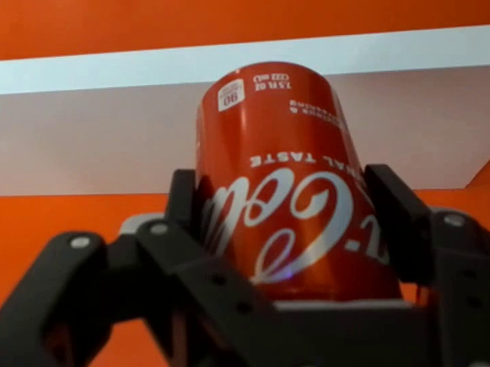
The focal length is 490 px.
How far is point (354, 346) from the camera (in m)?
0.09
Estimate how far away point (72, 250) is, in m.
0.11
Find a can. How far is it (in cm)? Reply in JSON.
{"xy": [280, 126], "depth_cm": 15.0}
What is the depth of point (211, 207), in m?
0.14
